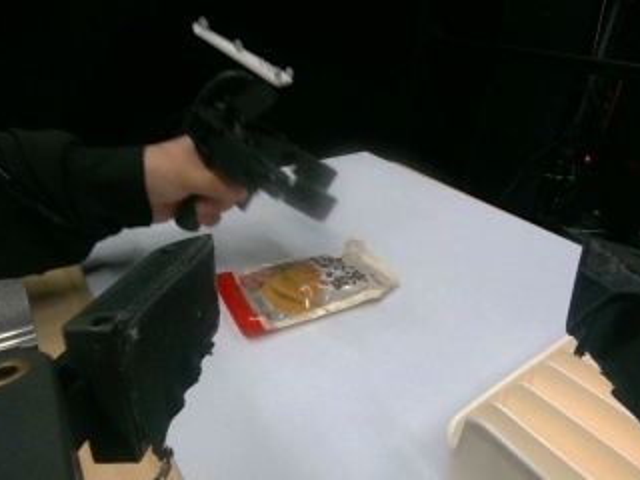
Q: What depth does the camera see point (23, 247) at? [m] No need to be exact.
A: 0.36 meters
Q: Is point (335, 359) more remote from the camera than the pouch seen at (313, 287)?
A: No
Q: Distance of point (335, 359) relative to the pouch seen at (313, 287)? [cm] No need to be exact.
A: 7 centimeters
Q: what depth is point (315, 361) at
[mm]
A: 339 millimeters
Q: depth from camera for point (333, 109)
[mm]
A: 1459 millimeters
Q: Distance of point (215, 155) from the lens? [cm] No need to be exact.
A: 35 centimeters
